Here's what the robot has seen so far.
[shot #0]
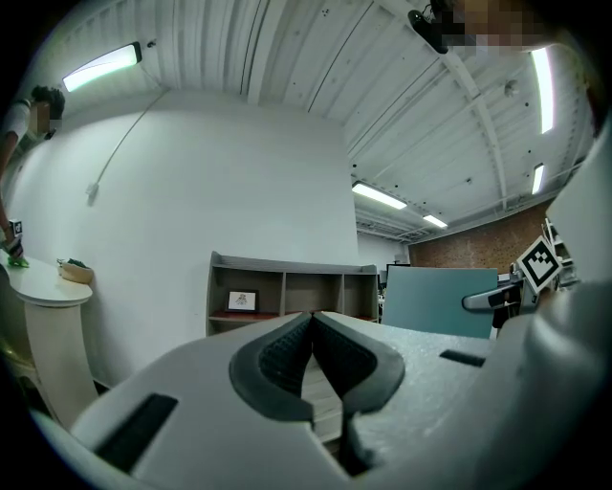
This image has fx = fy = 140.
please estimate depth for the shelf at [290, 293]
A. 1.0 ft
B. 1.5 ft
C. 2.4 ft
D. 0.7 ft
C
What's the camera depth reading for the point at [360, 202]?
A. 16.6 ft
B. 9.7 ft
B
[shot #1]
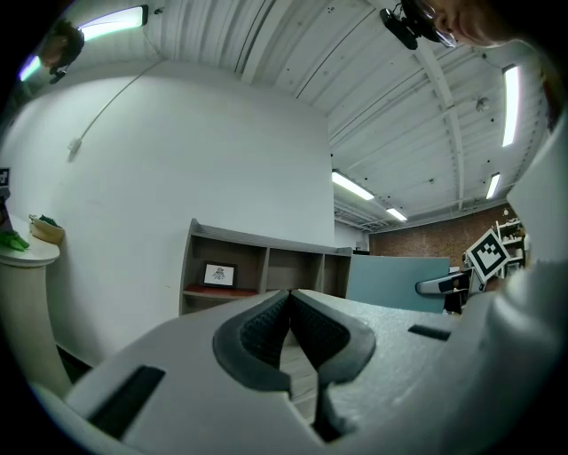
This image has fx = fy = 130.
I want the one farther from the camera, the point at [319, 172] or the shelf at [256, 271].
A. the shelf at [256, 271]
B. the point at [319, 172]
B
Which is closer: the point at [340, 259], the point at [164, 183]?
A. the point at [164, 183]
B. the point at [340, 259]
A
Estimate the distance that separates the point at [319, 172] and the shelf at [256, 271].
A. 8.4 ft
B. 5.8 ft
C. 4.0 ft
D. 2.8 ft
D
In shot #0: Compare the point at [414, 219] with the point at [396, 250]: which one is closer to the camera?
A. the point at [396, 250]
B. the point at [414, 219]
B
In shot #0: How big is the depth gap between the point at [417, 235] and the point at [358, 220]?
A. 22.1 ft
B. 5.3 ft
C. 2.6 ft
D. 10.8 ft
C
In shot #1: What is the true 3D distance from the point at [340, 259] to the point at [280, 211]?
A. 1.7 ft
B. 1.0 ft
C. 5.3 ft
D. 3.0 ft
A
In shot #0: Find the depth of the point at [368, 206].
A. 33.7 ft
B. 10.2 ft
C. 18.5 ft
B
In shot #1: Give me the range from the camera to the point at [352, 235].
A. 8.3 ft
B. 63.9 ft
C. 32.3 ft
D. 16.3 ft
D
